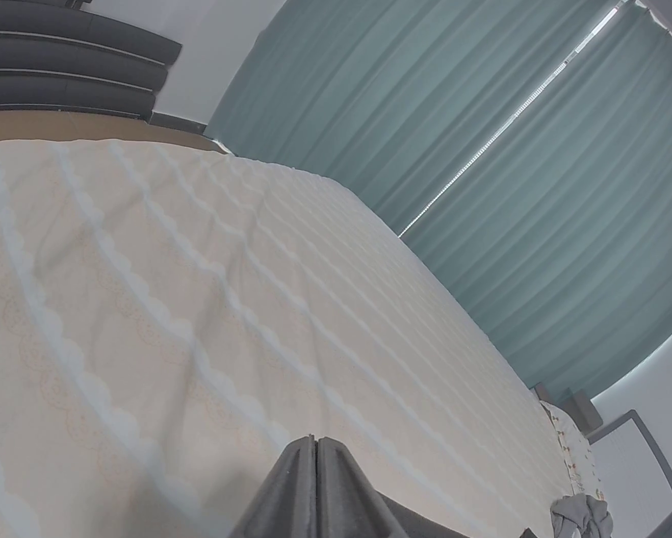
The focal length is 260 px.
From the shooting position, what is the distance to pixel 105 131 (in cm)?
117.2

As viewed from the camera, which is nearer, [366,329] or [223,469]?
[223,469]

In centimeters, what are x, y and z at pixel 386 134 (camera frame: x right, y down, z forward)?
(28.8, -76.2, 143.7)

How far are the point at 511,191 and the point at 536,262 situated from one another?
0.411 m

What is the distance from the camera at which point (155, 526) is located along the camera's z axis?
0.249ft

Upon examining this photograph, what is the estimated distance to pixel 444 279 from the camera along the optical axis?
4.783ft

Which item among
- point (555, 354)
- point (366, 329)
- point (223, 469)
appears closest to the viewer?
point (223, 469)

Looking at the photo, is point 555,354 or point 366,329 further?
point 555,354

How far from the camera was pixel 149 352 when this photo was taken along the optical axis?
0.488 ft

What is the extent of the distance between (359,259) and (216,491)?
0.504 m

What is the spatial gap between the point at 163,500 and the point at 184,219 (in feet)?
0.901

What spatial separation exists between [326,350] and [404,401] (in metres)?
0.129

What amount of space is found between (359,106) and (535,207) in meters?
1.122

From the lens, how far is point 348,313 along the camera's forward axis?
1.220ft

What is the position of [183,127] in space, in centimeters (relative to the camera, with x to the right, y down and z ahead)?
(-119.0, -118.1, 182.8)

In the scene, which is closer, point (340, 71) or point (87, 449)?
point (87, 449)

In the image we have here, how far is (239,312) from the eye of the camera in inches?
9.28

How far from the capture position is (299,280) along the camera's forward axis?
34.6cm

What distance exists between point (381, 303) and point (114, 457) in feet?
1.459

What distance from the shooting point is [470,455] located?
320mm

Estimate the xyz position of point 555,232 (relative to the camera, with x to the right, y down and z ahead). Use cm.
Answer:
(120.8, -23.6, 123.8)

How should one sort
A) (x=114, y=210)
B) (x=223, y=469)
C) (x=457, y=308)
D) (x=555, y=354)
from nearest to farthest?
(x=223, y=469), (x=114, y=210), (x=457, y=308), (x=555, y=354)

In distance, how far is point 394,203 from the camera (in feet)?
4.849
